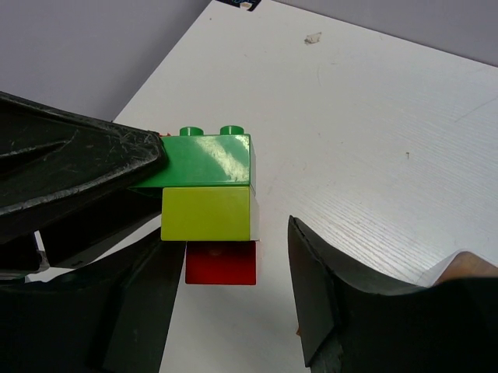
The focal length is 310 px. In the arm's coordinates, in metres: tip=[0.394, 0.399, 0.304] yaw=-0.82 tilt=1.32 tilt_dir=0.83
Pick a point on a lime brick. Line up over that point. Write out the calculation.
Lime brick: pixel (198, 213)
Where the gripper would land: (236, 224)
Error right in the image: about 0.003 m
Error up in the image: about -0.010 m, ignoring height (the point only appears above the landing spot because of the viewpoint)
Image right, in the arm's axes = (cos(yaw), sin(yaw)) = (cos(-0.82), sin(-0.82)) = (0.682, -0.731)
Image up, in the arm's axes = (-sin(yaw), cos(yaw)) = (0.731, 0.682)
Move = error right * image right + error up * image up = 0.003 * (0.682, -0.731) + (-0.010) * (0.731, 0.682) = (-0.005, -0.009) m
New position = tip + move = (0.394, 0.399) + (-0.005, -0.009) = (0.389, 0.390) m
Distance to move = sqrt((-0.005)^2 + (-0.009)^2) = 0.010 m
Lined up to begin with (within 0.02 m)? 0.010 < 0.02, so yes
